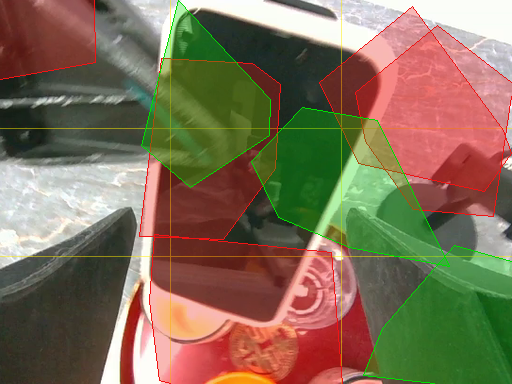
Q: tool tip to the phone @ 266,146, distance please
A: 3.2 centimeters
